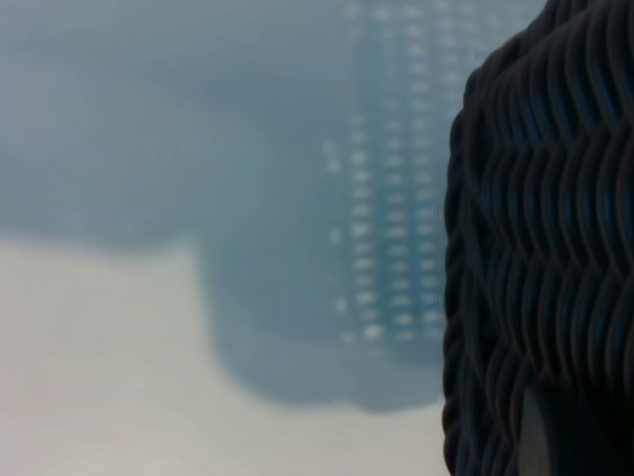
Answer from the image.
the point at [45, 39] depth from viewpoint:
0.124 metres.
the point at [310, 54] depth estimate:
0.133 metres.
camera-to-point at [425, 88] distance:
0.143 metres.
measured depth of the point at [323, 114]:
0.136 metres.
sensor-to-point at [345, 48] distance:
0.134 metres.
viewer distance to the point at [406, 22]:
0.138 metres.
